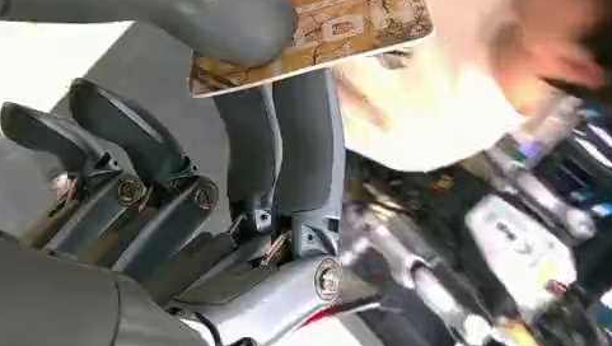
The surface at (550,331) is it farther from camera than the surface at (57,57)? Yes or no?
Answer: yes
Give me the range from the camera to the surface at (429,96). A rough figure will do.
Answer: 0.77 meters
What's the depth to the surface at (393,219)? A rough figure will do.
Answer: 2.02 meters
